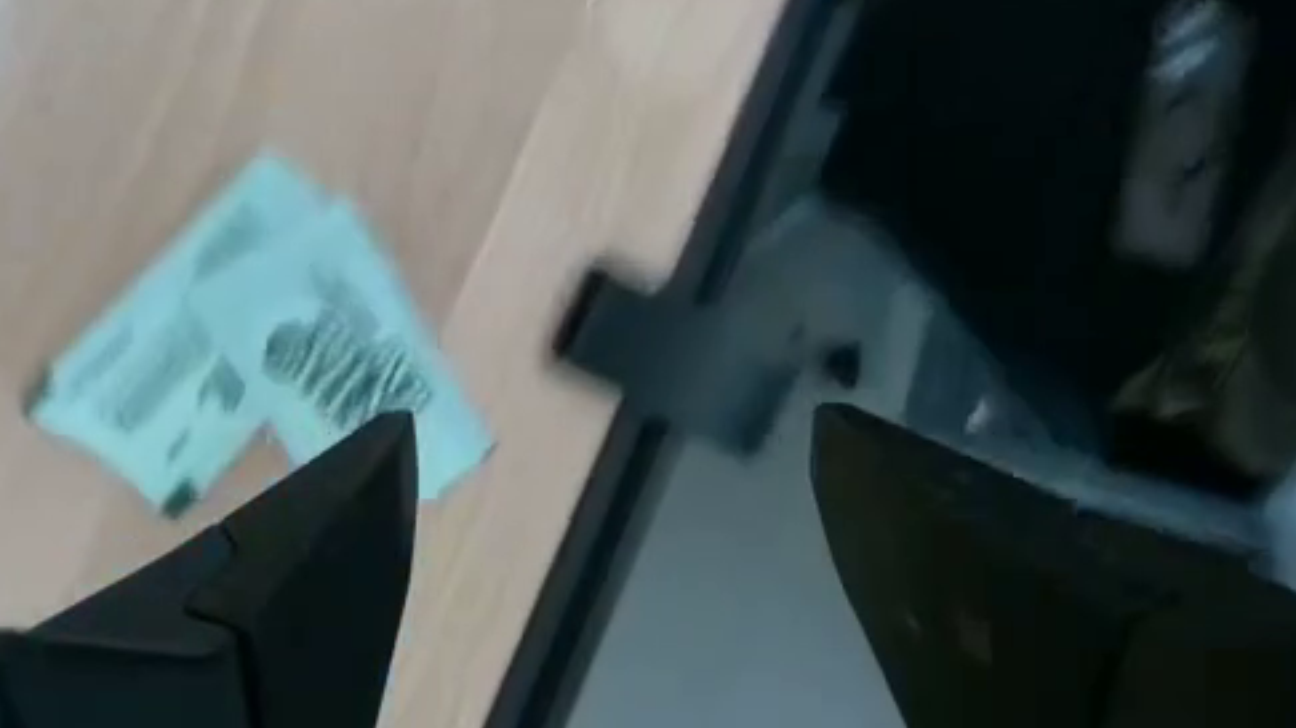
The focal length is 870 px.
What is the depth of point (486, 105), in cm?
18.9
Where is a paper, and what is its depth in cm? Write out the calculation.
Location: (305, 310)
Edges: (271, 420), (419, 324)
Span in pixels = √((419 − 271)² + (420 − 324)²) = 176 px
Real span ≈ 3.6 cm
Depth = focal length × real span ÷ span in pixels = 870 × 3.6 ÷ 176 = 17.8 cm
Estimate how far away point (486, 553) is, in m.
0.196
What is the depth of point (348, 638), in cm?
7.9
